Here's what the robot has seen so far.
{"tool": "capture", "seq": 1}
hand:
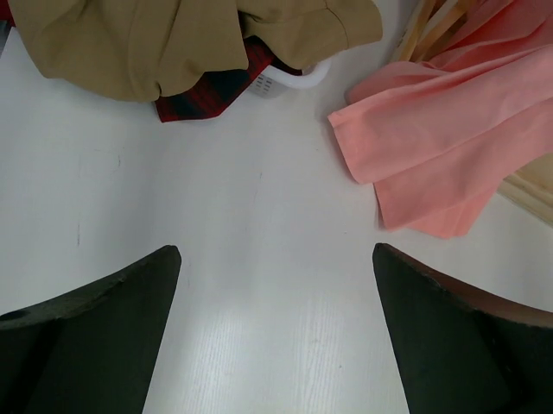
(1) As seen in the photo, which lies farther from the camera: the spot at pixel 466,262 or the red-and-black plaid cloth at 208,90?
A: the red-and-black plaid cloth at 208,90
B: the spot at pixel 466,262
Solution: B
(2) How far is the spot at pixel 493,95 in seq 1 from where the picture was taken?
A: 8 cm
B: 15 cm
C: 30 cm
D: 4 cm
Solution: C
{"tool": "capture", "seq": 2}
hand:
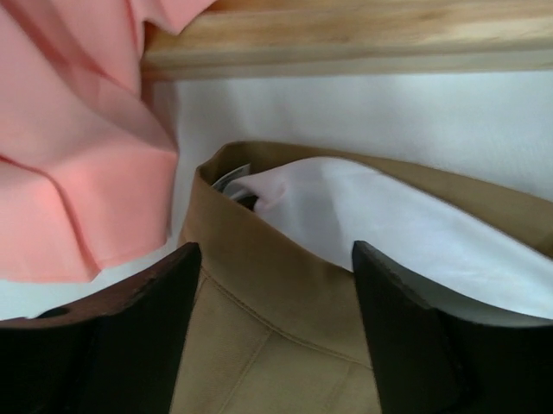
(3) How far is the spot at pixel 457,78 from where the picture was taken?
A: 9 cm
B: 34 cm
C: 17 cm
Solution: C
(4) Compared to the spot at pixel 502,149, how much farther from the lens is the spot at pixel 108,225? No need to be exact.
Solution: 3 cm
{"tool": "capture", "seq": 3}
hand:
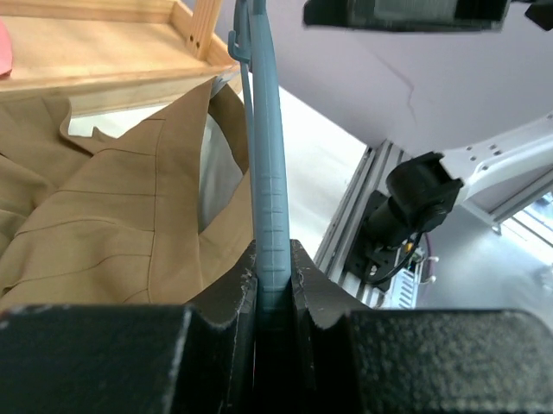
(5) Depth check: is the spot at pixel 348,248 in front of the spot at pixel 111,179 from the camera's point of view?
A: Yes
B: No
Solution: B
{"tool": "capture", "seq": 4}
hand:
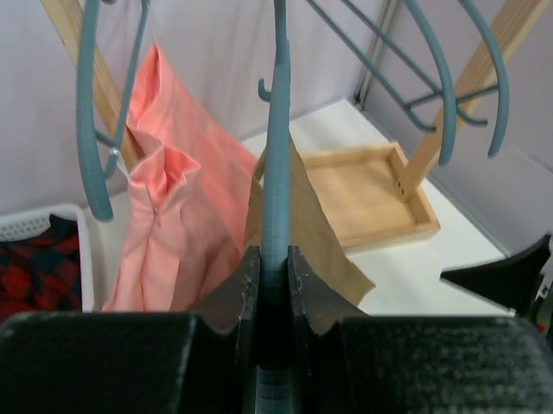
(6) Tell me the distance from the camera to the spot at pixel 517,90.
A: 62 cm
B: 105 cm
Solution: A
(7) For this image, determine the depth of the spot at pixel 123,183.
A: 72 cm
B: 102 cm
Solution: A
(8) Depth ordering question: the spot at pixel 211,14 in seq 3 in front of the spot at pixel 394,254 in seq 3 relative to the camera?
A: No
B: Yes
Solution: A
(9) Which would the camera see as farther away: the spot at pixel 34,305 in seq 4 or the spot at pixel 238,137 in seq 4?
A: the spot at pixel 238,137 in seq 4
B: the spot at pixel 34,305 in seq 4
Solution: A
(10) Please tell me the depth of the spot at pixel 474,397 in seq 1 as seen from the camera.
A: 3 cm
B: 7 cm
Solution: B
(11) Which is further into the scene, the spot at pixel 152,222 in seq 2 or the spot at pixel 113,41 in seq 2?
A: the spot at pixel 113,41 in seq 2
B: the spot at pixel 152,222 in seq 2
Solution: B
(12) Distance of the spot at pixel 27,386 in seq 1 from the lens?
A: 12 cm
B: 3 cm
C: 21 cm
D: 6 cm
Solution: D
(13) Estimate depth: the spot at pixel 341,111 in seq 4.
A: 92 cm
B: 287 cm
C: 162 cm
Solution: A
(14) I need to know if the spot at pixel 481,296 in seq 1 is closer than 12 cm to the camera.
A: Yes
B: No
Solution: A
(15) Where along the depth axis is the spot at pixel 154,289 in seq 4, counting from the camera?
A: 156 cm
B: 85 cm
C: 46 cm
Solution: C
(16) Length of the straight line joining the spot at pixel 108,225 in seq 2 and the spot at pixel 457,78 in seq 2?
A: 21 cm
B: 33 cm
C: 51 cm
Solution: A
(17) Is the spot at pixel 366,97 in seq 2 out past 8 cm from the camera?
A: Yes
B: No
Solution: A
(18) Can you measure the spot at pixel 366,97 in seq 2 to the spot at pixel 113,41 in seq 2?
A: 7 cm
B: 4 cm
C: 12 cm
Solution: C
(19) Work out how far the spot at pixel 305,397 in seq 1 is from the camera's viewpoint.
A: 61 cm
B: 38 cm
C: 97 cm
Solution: B
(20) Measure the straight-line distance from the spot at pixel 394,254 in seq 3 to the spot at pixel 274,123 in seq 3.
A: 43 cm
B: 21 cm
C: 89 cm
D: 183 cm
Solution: A
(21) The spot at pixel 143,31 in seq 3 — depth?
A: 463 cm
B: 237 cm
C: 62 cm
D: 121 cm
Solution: C
